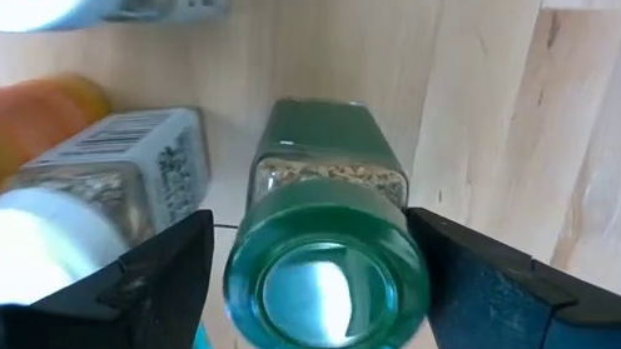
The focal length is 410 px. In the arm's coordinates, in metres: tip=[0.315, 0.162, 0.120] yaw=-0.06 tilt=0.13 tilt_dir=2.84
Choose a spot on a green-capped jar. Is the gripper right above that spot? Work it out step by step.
Green-capped jar: pixel (326, 283)
Going straight down, the gripper lands at: (309, 225)
Gap right in the image ≈ 0.005 m
Gap up in the image ≈ 0.001 m
Image right, in the arm's axes = (cos(yaw), sin(yaw)) = (cos(-0.06), sin(-0.06)) = (0.998, -0.060)
Image up, in the arm's axes = (-sin(yaw), cos(yaw)) = (0.060, 0.998)
Move = gap right * image right + gap up * image up = 0.005 * (0.998, -0.060) + 0.001 * (0.060, 0.998) = (0.005, 0.001) m
New position = tip + move = (0.315, 0.162) + (0.005, 0.001) = (0.320, 0.163) m
Distance to move = sqrt(0.005^2 + 0.001^2) = 0.005 m
Lined up (within 0.02 m)? 0.005 < 0.02, so yes
